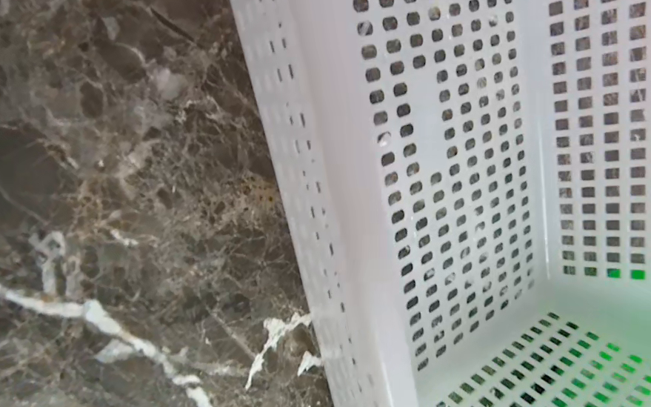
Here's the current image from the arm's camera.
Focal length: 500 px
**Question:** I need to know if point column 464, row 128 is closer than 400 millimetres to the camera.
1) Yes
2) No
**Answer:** 1)

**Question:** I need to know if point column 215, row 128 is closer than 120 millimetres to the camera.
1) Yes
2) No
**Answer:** 2)

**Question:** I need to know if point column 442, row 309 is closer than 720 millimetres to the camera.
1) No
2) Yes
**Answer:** 2)

